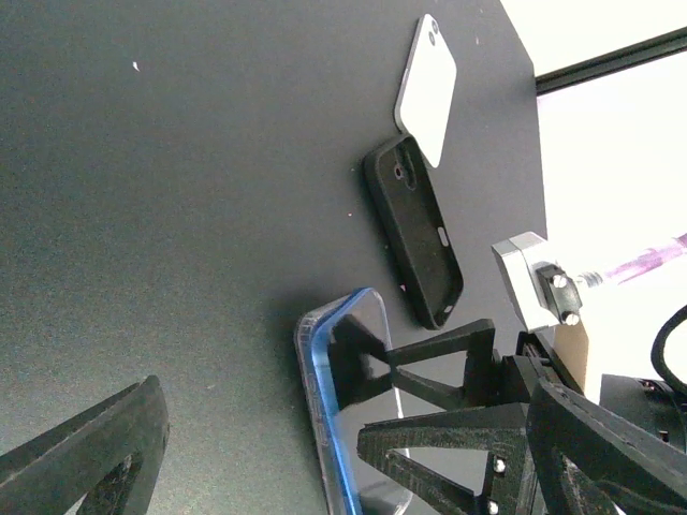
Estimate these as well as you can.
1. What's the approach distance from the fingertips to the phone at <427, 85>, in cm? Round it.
34 centimetres more.
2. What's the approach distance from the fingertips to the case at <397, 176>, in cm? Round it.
25 centimetres more.
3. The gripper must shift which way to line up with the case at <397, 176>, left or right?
Right, that's it.
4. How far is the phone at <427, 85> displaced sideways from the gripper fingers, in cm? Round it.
Close to 7 centimetres to the right.
